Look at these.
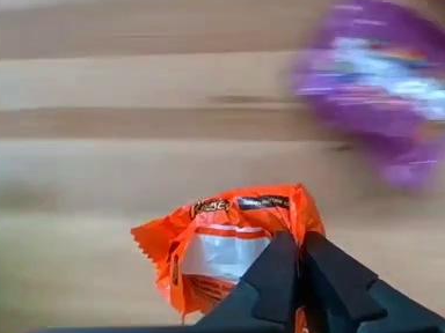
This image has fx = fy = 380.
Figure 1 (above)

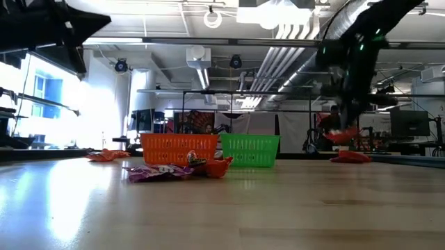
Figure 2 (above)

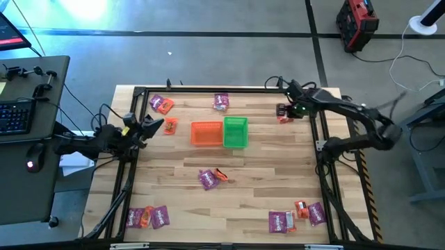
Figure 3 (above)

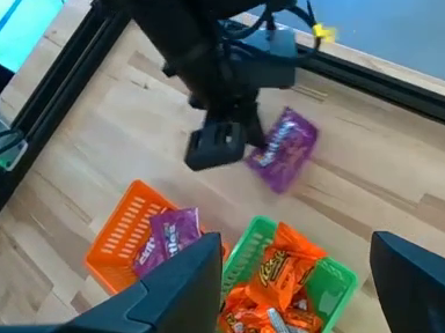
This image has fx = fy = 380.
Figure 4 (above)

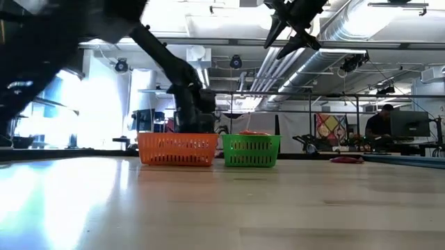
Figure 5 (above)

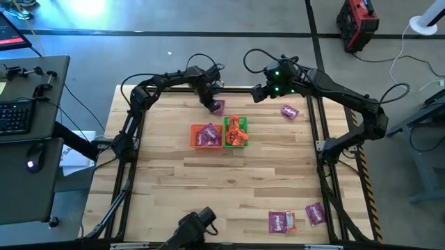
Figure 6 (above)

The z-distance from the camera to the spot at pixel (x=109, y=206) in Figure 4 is 21 inches.
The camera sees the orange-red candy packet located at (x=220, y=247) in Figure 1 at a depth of 5 inches.
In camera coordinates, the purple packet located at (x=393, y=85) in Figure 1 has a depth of 7 inches.
